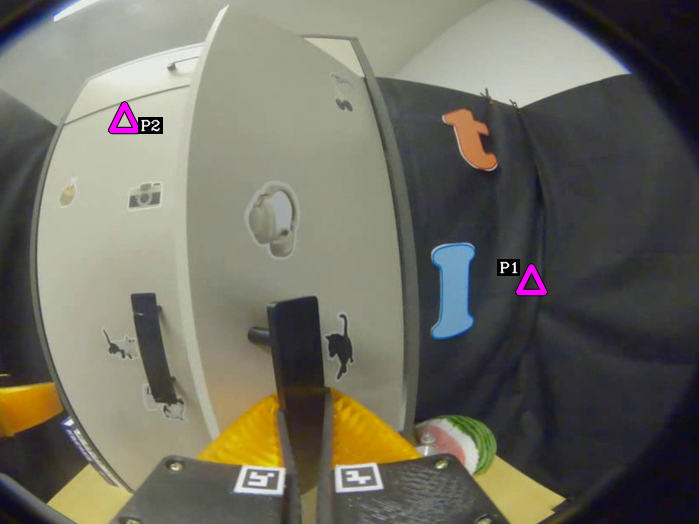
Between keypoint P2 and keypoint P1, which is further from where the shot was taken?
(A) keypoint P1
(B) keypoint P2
A

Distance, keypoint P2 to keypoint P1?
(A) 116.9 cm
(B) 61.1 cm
A

